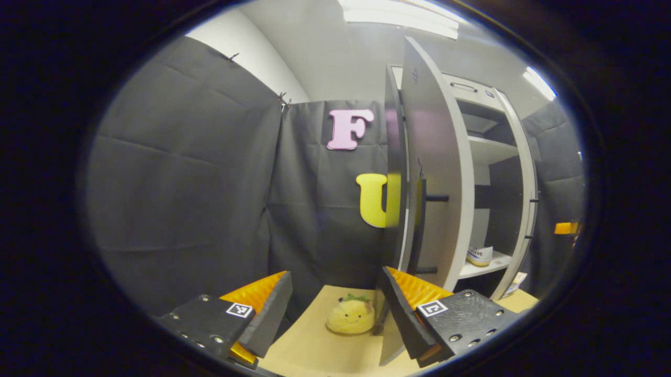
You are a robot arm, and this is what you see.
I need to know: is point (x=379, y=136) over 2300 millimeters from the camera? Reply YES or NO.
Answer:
NO
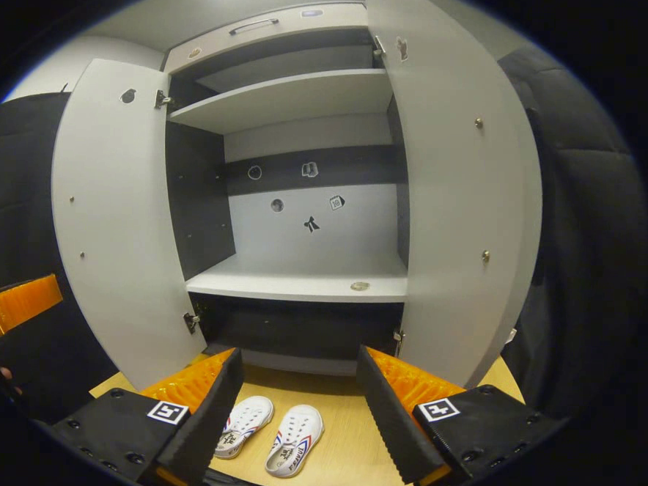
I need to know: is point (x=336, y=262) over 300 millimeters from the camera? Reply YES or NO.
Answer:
YES
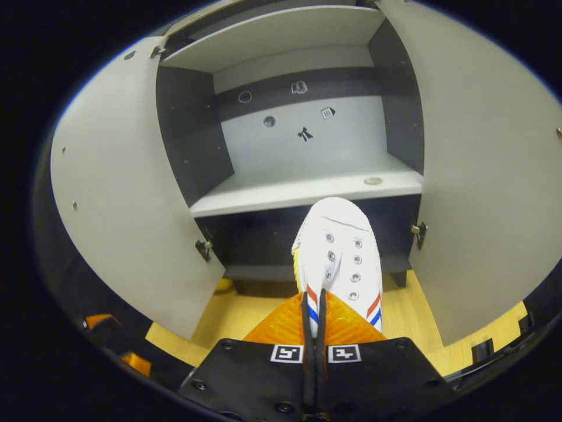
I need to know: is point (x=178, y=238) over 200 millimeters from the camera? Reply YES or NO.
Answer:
YES
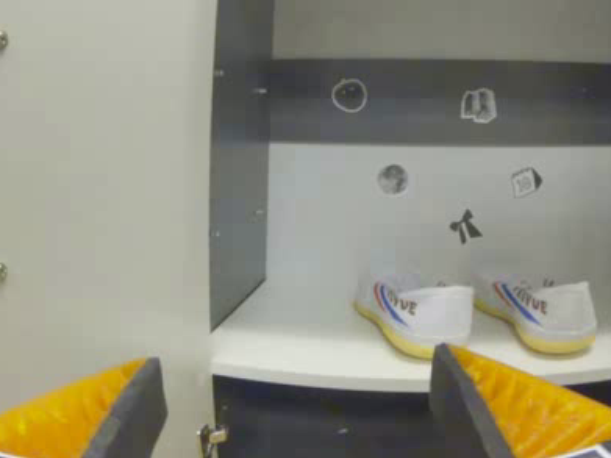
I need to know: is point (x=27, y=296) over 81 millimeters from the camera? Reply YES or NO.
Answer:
YES
